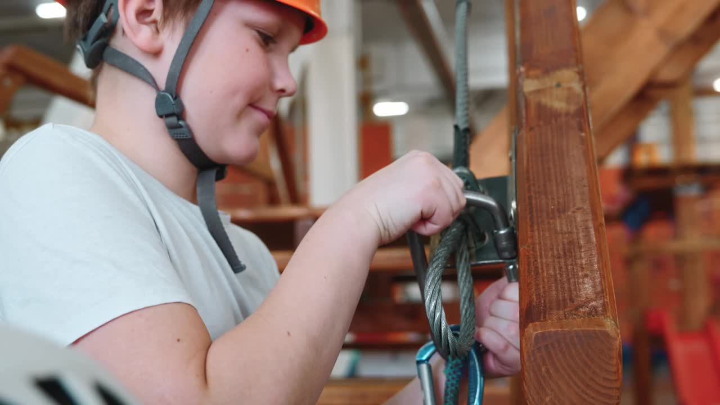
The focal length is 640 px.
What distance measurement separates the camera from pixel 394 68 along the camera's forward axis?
12.5m

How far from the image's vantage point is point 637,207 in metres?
5.39

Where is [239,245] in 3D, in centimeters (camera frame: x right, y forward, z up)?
(-23, 124, -8)

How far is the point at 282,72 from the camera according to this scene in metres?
1.03

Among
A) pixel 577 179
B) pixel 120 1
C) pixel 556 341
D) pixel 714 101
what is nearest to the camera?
pixel 556 341

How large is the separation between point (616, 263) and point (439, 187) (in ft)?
36.1

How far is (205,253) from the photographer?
1.01 meters

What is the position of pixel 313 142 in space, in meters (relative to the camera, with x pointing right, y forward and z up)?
(-0.27, 3.67, 0.35)

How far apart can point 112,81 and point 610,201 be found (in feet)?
30.7

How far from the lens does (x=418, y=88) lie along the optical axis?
13.3 m

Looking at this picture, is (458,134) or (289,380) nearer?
(289,380)

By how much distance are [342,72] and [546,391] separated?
324 centimetres

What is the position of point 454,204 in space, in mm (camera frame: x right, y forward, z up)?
(127, 857, -3)

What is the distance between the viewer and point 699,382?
444 cm

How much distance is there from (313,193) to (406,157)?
9.08 feet

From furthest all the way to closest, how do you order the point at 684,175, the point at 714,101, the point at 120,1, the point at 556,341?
the point at 714,101
the point at 684,175
the point at 120,1
the point at 556,341

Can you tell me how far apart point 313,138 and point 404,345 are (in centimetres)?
129

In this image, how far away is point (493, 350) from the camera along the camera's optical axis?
987 millimetres

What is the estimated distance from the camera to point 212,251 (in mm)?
1040

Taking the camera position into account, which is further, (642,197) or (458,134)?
(642,197)

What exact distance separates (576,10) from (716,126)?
1588cm

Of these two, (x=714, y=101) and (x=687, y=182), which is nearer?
(x=687, y=182)

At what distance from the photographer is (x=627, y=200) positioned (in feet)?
17.5
